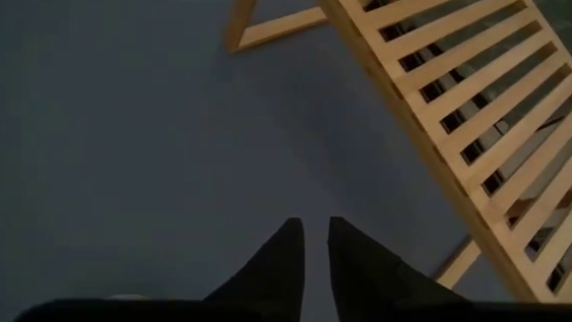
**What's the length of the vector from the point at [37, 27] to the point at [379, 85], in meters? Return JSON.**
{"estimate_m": 0.324}

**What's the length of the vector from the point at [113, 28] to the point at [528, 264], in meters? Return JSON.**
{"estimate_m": 0.424}

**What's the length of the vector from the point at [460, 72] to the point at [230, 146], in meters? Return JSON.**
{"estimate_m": 0.225}

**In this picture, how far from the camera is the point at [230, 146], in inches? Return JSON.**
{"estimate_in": 14.0}

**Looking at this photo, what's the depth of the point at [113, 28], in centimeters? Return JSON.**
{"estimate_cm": 34.7}

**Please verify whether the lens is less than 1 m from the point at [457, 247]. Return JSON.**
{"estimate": true}

